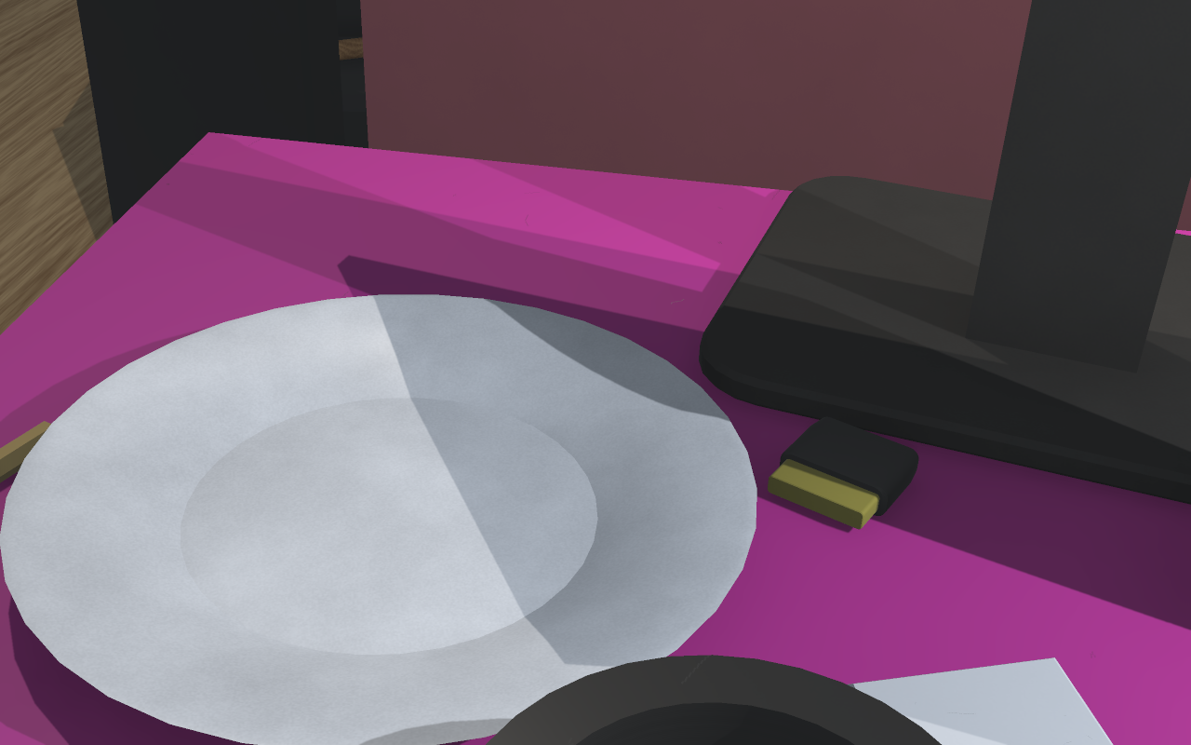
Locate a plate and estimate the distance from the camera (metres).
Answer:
(376,520), 0.397 metres

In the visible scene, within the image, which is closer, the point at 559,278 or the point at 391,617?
the point at 391,617

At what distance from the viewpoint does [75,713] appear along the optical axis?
338mm

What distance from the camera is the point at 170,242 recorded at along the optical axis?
0.540m

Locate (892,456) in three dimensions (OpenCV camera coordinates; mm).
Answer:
(87, 25, 420)

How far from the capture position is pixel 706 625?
371 millimetres

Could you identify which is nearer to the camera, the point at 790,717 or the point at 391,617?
the point at 790,717

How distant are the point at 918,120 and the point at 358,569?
554 mm

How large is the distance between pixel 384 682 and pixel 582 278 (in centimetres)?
22.3

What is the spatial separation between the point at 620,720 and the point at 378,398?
0.195 metres

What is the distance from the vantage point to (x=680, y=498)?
0.396m

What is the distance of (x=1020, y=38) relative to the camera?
0.798 meters

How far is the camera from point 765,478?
42.6 cm

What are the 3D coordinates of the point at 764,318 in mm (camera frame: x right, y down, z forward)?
(57, -18, 486)

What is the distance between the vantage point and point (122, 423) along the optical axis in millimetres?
416

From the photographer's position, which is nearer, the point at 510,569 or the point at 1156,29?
the point at 510,569

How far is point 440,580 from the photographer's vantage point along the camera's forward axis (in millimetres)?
376

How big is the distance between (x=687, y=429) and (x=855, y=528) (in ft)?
0.184
